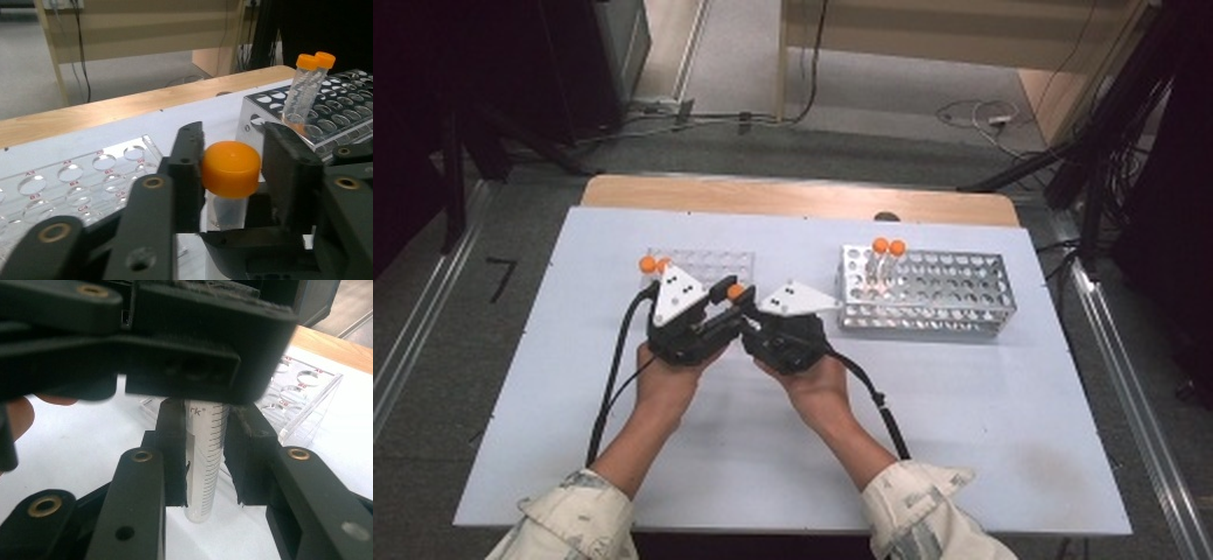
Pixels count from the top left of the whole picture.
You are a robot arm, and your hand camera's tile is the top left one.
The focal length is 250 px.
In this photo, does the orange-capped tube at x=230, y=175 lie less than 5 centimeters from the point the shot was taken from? nope
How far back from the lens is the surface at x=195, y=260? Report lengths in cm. Depth: 21.1 centimeters.
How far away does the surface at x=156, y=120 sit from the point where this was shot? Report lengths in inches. It's roughly 14.6 inches from the lens.
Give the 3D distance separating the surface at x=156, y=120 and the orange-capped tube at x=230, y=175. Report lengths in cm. Close to 29.5 centimeters.
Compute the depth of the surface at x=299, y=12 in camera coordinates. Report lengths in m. I'd estimate 1.217 meters.
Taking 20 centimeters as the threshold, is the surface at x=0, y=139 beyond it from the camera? yep
